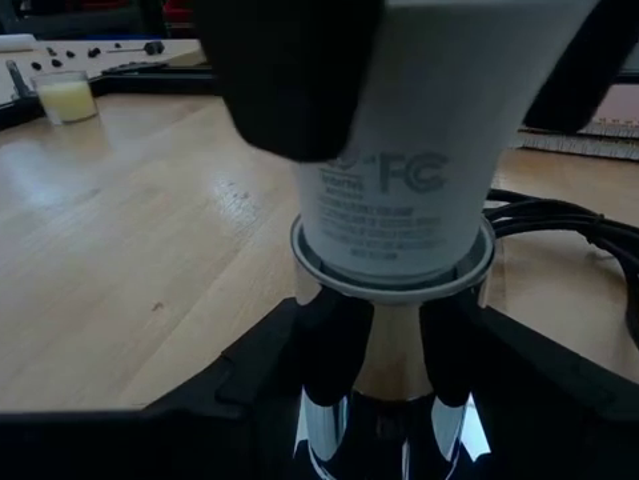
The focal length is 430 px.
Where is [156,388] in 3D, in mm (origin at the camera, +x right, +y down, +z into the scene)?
(-56, 51, 152)

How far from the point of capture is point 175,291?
0.197 meters

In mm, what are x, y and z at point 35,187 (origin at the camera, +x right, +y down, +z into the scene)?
(-196, -36, 309)

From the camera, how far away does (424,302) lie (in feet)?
0.239

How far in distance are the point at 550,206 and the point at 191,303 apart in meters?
0.172

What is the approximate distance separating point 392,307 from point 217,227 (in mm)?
184

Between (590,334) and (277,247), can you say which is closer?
(590,334)

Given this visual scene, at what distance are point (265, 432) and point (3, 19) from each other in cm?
296.3

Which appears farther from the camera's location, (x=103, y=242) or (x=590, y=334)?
(x=103, y=242)

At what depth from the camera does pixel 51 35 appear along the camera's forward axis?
2.458 m

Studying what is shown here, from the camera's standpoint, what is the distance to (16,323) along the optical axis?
18.7 cm

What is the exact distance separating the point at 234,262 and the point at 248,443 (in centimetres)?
15.9

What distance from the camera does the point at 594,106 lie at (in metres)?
0.074

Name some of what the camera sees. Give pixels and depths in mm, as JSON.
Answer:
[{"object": "lightbulb", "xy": [396, 200], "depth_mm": 61}]

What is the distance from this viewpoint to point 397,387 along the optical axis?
8.5 centimetres

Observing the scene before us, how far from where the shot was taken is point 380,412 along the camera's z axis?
0.088 m

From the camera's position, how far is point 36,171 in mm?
333

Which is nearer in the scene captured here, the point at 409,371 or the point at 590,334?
the point at 409,371
